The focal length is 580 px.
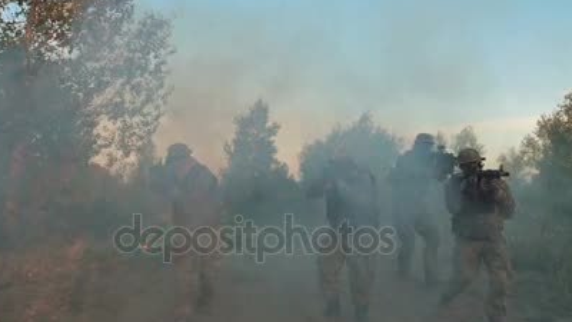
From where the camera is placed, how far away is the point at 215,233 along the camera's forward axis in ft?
23.3

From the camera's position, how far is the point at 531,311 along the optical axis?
294 inches

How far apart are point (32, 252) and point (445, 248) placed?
27.4 ft

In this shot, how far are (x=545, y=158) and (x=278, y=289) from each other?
49.3 feet

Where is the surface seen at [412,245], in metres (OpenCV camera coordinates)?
(1.91, 1.28, 8.97)

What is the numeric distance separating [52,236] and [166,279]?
353 cm

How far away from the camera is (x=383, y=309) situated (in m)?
7.54

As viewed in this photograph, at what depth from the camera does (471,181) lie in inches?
268

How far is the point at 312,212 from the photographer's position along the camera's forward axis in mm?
16788

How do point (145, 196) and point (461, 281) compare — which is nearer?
point (461, 281)

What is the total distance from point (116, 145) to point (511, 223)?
10291mm

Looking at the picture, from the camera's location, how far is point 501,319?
6.27 metres

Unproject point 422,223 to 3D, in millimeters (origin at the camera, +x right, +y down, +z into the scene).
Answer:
(1946, 899, 8460)

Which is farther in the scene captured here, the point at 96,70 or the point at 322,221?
the point at 322,221

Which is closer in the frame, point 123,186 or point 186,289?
point 186,289

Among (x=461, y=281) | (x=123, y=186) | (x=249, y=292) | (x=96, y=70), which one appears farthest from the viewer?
(x=123, y=186)

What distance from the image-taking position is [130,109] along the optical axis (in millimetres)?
12045

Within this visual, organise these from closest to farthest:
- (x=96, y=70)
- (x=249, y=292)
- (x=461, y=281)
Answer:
(x=461, y=281), (x=249, y=292), (x=96, y=70)

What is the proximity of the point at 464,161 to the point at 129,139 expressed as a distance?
24.8 ft

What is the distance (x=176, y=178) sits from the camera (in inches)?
283

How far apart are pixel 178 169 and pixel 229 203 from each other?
318 inches

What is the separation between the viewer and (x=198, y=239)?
22.9 ft

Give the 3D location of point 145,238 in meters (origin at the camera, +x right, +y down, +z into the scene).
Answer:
(-2.63, 1.44, 10.72)
